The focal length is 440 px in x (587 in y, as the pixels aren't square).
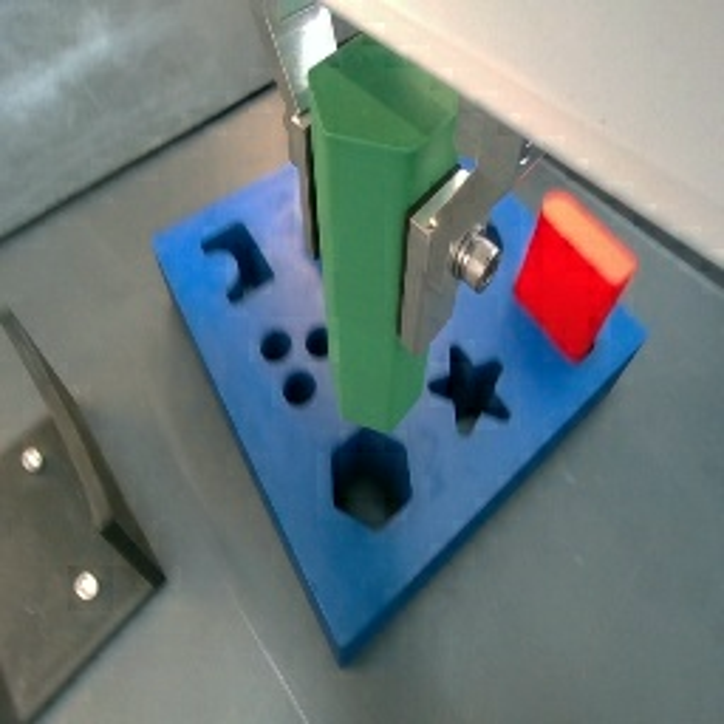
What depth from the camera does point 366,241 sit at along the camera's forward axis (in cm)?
12.2

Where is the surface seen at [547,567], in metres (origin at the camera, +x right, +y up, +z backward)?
(0.112, -0.089, -0.254)

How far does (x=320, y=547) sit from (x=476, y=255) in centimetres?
13.7

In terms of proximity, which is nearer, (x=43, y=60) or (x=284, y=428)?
(x=284, y=428)

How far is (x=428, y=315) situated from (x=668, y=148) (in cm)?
7.4

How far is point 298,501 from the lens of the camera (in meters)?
0.216

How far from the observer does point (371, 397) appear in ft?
0.546

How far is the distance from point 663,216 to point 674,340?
328 mm

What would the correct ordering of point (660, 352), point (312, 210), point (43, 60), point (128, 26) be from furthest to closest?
point (128, 26) > point (43, 60) > point (660, 352) > point (312, 210)

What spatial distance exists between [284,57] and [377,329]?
6.6 centimetres

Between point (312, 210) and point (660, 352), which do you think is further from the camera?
point (660, 352)

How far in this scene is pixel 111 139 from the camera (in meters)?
0.391

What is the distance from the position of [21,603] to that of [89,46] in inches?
13.39

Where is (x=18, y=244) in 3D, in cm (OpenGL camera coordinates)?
(-27.4, 7.2, -35.6)

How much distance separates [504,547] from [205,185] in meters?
0.328

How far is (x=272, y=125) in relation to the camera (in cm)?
43.3

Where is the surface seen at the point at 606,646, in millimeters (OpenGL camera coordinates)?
(137, -116, -236)

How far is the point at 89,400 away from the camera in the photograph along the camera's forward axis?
296 millimetres

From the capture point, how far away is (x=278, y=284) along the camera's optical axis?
0.277m

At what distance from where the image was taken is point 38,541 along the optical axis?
0.812 feet

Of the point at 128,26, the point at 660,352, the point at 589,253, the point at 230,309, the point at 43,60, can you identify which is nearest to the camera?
the point at 589,253

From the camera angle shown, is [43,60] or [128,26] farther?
[128,26]

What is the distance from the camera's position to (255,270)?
1.031ft
